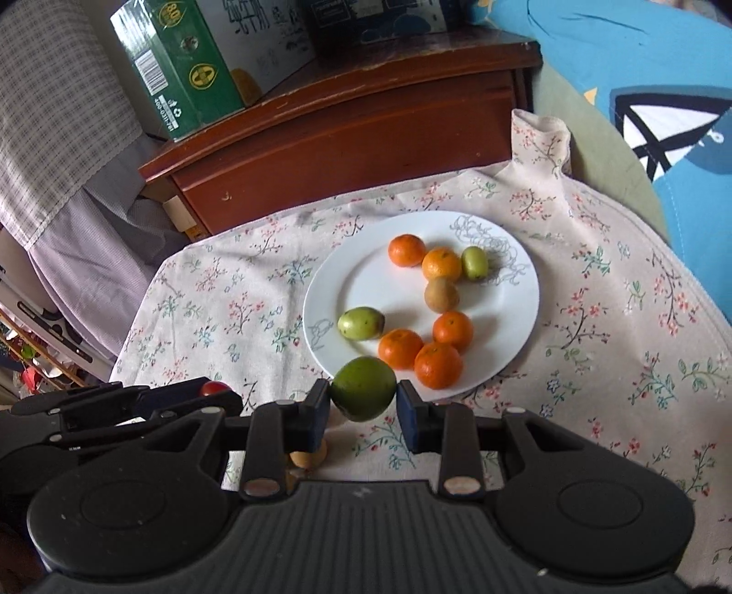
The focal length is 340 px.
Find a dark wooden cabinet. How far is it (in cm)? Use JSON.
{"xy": [348, 124], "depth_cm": 33.1}
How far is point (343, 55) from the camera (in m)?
0.39
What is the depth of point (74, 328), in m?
0.62
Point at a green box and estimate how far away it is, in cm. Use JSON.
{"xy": [179, 69], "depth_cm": 25.7}
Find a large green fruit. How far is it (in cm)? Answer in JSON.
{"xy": [364, 387], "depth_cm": 13.3}
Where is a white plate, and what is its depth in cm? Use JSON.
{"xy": [366, 283], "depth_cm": 31.8}
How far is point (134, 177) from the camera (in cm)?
52.6
